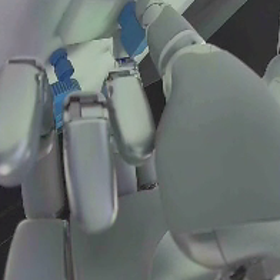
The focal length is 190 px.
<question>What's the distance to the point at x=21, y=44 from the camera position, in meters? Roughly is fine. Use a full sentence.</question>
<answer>The depth of the point at x=21, y=44 is 0.10 meters.</answer>
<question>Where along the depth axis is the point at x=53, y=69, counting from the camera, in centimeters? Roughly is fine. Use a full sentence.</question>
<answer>From the viewpoint of this photo, the point at x=53, y=69 is 14 centimeters away.</answer>
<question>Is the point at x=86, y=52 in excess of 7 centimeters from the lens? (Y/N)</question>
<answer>Y</answer>
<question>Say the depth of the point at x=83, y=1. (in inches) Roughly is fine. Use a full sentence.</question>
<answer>The point at x=83, y=1 appears at a camera distance of 4 inches.</answer>
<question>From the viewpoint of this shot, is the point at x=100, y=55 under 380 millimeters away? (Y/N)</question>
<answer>Y</answer>
